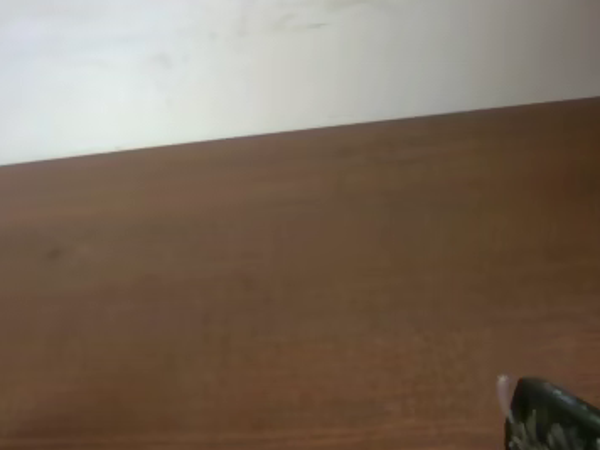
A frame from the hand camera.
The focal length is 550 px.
Of the two, pixel column 385, row 39 and pixel column 329, row 290, the one nearest the camera is pixel column 329, row 290.
For pixel column 21, row 305 versus pixel column 540, row 41, the deeper object is pixel column 540, row 41.
Pixel column 329, row 290 and pixel column 307, row 413 are 10.3 cm apart.
When pixel column 538, row 86 and pixel column 307, row 413 are compared by camera distance, the farther is pixel column 538, row 86.
Judging by eye, pixel column 4, row 395 is 32.0 cm from the camera.
Pixel column 385, row 39 and pixel column 4, row 395 are 48.0 cm apart.
The 3D distance between pixel column 540, row 41 and pixel column 21, row 305 comes to 56.8 cm.
